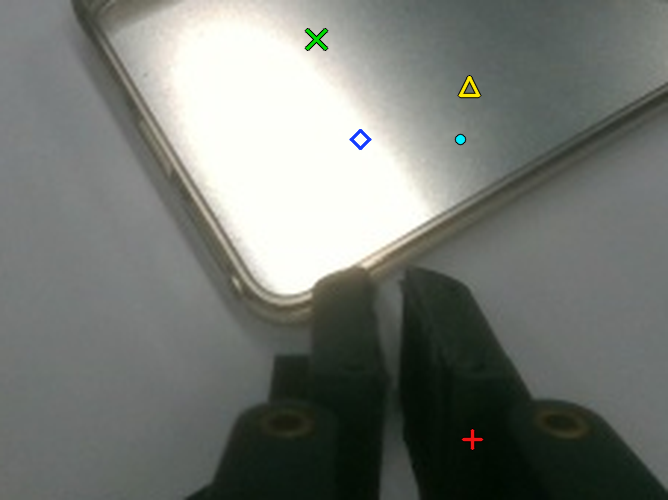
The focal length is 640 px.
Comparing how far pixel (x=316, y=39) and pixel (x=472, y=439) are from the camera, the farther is pixel (x=316, y=39).
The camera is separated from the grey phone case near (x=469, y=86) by 0.133 m.
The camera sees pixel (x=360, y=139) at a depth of 0.128 m.
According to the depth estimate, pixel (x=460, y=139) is 0.129 m from the camera.
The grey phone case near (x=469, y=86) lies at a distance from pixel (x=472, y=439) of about 0.085 m.
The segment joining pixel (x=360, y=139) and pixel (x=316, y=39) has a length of 0.024 m.
